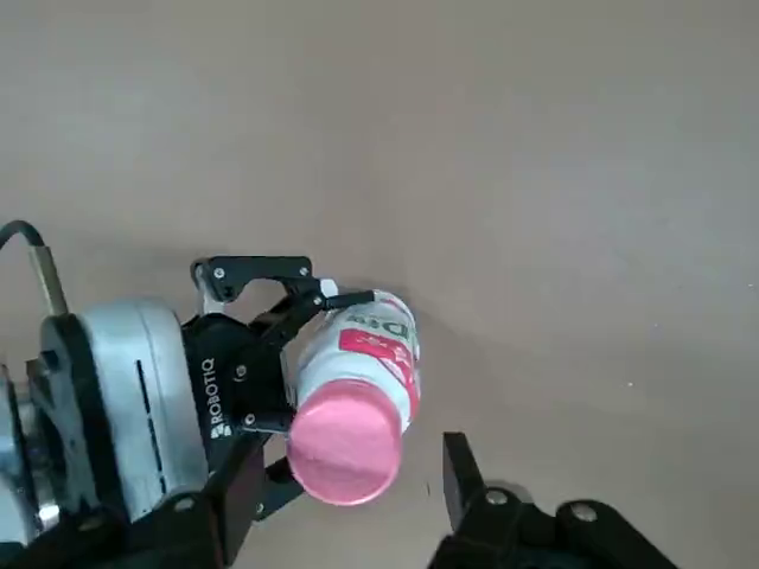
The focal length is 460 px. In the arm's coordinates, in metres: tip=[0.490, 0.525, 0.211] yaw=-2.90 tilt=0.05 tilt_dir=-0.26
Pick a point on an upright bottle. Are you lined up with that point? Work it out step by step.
Upright bottle: at (357, 379)
Spot straight below the gripper: (355, 447)
Gap right in the image ~ -0.001 m
Gap up in the image ~ 0.018 m
Image right, in the arm's axes = (cos(yaw), sin(yaw)) = (cos(-2.90), sin(-2.90)) = (-0.971, -0.239)
Image up, in the arm's axes = (-sin(yaw), cos(yaw)) = (0.239, -0.971)
Move = gap right * image right + gap up * image up = -0.001 * (-0.971, -0.239) + 0.018 * (0.239, -0.971) = (0.005, -0.017) m
Target = tip + move = (0.490, 0.525) + (0.005, -0.017) = (0.495, 0.508) m
Distance to move = sqrt(0.005**2 + (-0.017)**2) = 0.018 m
Lined up (within 0.02 m)? 0.018 < 0.02, so yes
